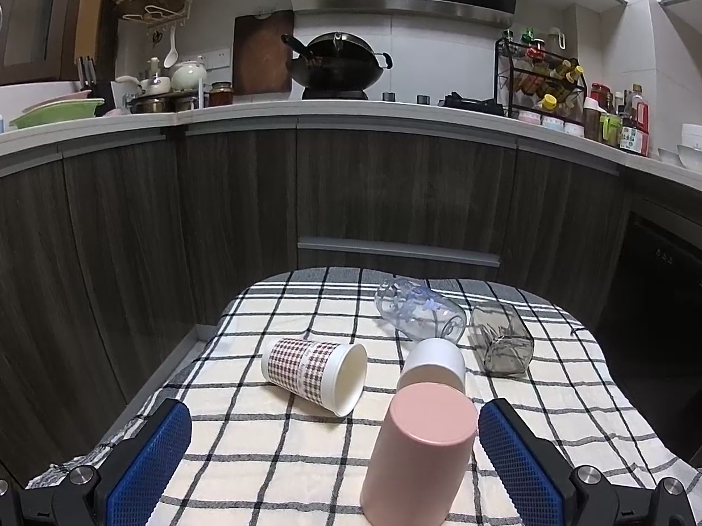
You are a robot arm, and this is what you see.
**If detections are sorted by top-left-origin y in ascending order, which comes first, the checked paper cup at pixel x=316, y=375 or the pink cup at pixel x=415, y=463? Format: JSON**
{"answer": "the checked paper cup"}

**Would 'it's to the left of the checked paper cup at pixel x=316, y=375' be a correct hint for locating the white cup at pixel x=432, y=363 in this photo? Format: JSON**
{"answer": "no"}

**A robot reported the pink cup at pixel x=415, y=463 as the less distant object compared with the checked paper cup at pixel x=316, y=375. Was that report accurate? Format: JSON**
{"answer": "yes"}

